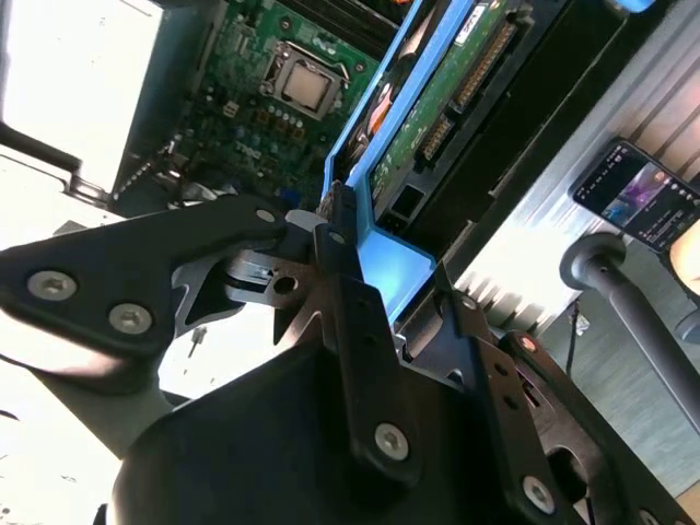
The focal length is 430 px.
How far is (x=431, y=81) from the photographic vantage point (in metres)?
0.135

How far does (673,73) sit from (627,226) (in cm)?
16.6

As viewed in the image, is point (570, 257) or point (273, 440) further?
point (570, 257)

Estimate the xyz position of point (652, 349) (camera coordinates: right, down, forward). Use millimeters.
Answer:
(328, 97, 464)

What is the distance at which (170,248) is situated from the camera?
8.4 cm

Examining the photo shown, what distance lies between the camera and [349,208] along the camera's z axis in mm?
142

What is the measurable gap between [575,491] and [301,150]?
39.0cm

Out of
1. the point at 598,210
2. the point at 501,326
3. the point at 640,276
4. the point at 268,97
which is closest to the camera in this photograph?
the point at 268,97

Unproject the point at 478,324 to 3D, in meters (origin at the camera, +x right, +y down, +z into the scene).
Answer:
(0.035, 0.017, 0.118)

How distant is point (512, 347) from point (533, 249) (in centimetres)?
45.3

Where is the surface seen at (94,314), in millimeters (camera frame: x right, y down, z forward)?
(-39, 8, 65)

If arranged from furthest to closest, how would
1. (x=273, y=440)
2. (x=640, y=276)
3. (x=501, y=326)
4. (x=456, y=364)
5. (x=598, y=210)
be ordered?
(x=640, y=276) → (x=501, y=326) → (x=598, y=210) → (x=456, y=364) → (x=273, y=440)

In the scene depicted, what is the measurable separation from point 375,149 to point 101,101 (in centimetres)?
21.4

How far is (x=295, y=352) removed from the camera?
0.266ft

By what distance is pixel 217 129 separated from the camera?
0.421 meters

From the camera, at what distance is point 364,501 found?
62 mm

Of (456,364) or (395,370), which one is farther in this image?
(456,364)

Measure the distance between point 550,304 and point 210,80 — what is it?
1.609 ft

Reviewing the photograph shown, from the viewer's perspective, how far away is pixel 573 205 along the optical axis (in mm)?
497

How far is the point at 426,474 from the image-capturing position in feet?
0.227

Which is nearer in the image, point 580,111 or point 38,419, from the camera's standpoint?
point 38,419

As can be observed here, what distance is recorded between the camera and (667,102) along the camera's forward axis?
44.0 centimetres

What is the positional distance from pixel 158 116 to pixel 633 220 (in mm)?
514
